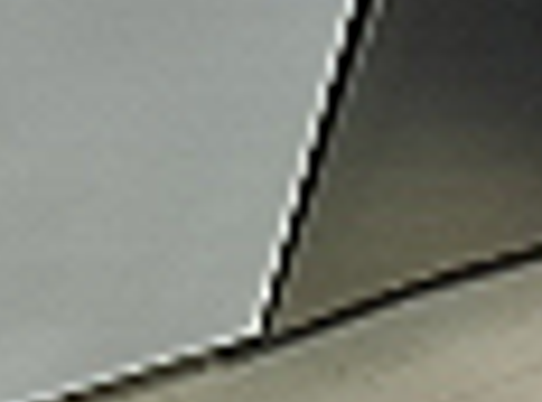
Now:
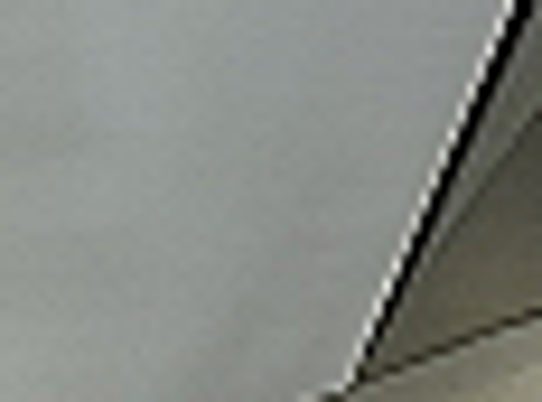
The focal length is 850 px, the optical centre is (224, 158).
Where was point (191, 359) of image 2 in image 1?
[111, 303]
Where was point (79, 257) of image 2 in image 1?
[4, 205]
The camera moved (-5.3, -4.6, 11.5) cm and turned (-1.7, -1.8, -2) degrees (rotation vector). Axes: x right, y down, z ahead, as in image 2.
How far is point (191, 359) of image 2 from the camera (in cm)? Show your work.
Same point in image 1: (111, 303)
Lens distortion: small
Corrected for the turn = (111, 303) rotated by (1.7, 1.8, 2) degrees = (134, 273)
Parallax in y = 273 - 359 = -86 px
Pixels from centre = 273 - 158 = 115 px
Depth = (focal length * move down - pixels from centre * move ahead) / parallax = (850 * (-4.6) - 115 * 11.5) / (-86) = (-3910 - 1322.5) / (-86) = -5232.5 / (-86) = 60.8 cm
